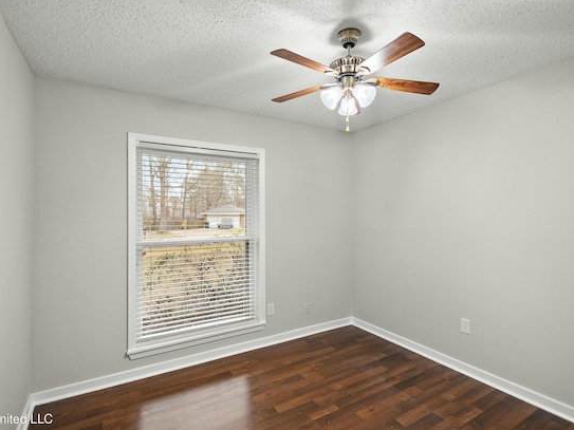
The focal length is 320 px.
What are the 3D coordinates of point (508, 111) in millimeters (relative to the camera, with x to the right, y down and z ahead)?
(1710, -797, 2393)

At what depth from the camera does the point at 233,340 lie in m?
3.17

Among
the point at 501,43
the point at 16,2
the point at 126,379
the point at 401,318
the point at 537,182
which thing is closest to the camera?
the point at 16,2

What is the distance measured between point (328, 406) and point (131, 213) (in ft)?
6.99

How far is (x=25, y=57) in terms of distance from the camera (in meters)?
2.12

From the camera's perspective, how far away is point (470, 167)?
2673 millimetres

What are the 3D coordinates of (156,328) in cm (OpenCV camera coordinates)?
(-114, 99, 286)

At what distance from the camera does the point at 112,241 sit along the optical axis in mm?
2642

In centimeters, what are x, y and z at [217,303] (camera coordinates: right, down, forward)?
(-67, 86, 314)

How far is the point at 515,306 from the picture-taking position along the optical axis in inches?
93.5

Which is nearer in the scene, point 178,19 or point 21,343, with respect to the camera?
point 178,19

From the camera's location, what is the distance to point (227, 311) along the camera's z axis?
10.5ft

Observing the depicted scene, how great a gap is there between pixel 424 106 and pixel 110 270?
123 inches

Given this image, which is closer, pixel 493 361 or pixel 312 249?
pixel 493 361

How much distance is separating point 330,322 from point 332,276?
55cm

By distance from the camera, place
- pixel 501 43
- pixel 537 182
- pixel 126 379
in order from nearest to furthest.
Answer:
1. pixel 501 43
2. pixel 537 182
3. pixel 126 379

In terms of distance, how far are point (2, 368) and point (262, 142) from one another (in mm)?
2544

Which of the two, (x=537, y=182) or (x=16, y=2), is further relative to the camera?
(x=537, y=182)

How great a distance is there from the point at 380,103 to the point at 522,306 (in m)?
2.03

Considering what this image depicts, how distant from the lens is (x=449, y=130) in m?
2.83

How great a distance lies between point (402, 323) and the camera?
3.30 m

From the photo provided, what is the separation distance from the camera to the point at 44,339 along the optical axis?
2407 millimetres

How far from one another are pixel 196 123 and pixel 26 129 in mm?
1215
